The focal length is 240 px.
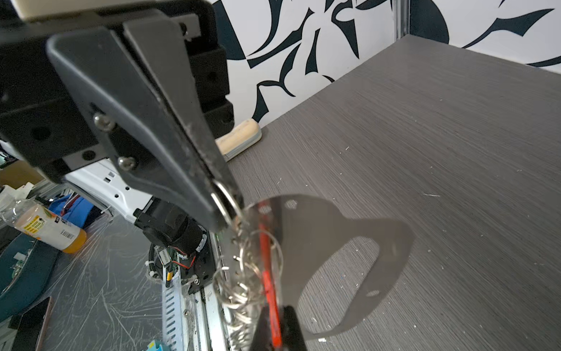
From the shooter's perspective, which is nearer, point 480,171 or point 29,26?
point 29,26

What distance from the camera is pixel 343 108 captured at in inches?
24.35

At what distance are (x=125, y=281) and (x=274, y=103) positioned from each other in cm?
58.3

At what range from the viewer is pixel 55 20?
9.4 centimetres

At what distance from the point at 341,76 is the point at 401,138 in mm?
306

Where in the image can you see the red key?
(268, 279)

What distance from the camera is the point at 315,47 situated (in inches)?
27.96

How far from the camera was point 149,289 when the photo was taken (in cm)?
47.5

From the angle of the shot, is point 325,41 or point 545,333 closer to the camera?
point 545,333

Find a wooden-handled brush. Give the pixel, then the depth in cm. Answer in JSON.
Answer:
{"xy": [243, 138], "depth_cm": 63.9}

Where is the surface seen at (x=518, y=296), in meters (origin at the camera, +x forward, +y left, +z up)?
(0.283, -0.279, -0.133)

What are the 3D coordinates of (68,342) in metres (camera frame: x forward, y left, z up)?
(0.464, 0.421, -0.311)

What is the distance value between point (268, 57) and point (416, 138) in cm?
43.4

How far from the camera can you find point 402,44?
2.315ft

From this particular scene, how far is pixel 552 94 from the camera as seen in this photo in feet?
1.425

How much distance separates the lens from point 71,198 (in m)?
0.809

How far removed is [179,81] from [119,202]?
1.237 ft

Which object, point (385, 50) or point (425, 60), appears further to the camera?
point (385, 50)

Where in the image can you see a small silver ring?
[235,206]

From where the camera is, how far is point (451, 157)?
42.6 cm
